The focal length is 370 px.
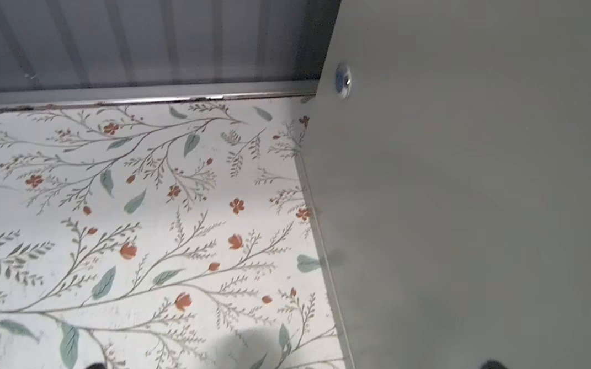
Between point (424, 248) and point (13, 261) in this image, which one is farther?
point (13, 261)

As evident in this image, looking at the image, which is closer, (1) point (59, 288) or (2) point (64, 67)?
(1) point (59, 288)

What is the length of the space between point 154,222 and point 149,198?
2.7 cm

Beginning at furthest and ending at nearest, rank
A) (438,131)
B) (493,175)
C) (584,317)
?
1. (438,131)
2. (493,175)
3. (584,317)

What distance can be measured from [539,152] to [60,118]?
0.471m

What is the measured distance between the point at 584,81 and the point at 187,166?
0.379 meters

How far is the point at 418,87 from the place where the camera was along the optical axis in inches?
7.80

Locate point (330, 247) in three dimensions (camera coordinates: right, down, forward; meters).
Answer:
(0.035, 0.058, 0.374)

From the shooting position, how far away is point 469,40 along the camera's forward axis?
15.7cm

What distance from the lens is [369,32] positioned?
243 millimetres

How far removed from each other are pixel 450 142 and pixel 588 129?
0.068 m

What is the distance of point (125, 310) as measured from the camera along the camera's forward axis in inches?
13.69

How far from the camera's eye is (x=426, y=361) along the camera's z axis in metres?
0.228

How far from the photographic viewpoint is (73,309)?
0.341m

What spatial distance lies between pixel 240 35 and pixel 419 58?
323 millimetres

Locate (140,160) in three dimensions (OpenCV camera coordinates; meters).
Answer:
(-0.176, -0.026, 0.421)

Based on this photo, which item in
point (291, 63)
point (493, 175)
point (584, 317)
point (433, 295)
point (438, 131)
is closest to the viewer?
point (584, 317)

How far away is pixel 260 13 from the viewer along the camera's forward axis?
443 millimetres

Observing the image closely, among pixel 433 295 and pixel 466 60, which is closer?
pixel 466 60

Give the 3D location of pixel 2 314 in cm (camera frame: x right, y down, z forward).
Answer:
(-25.9, 10.6, 33.0)

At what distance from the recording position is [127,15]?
41.0cm

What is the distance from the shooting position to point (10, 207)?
0.373 meters

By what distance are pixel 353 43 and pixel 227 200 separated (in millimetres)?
219
